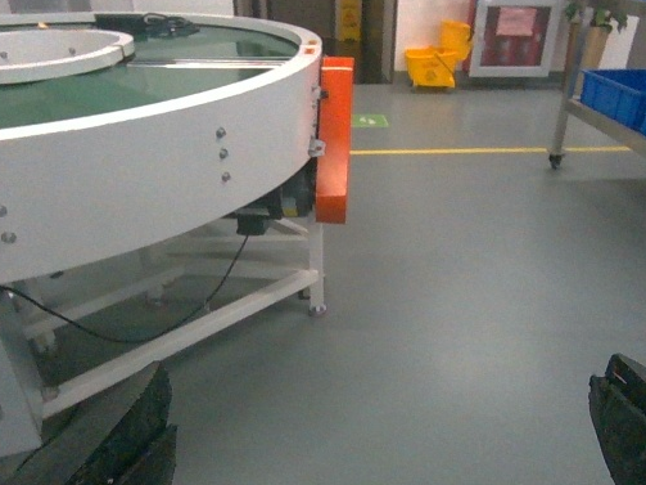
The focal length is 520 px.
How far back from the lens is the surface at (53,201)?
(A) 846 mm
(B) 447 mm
A
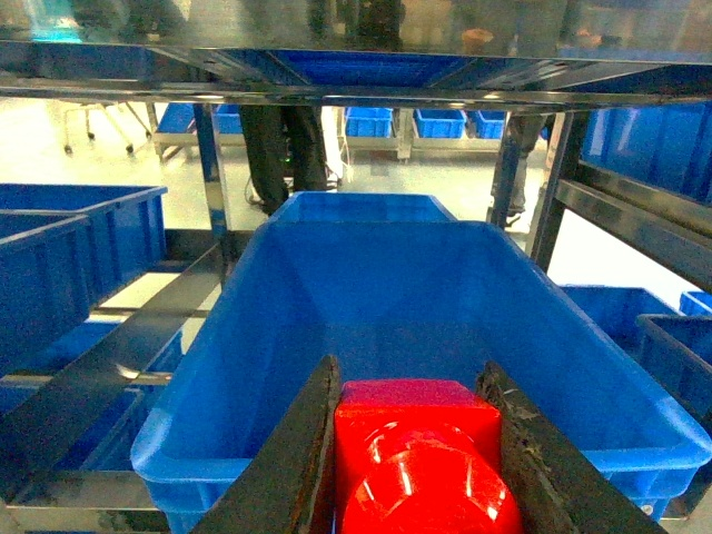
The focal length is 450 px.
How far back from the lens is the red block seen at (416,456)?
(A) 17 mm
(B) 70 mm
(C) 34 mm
B
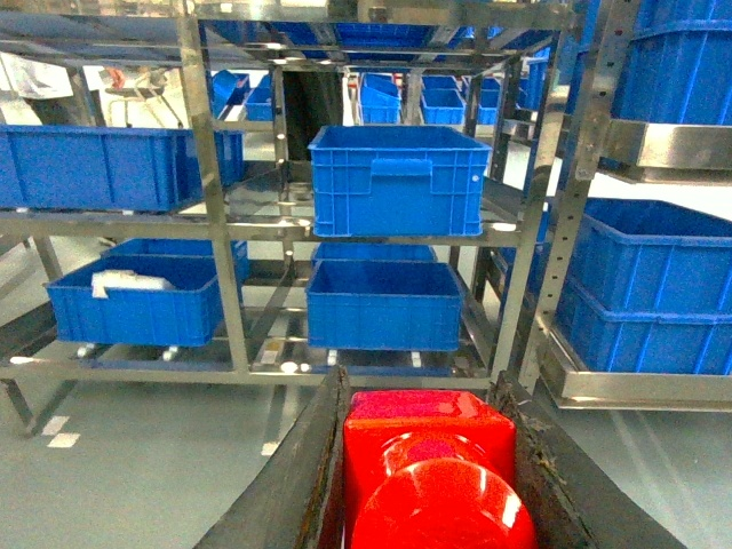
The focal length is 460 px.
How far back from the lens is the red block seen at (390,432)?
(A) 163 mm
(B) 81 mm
B
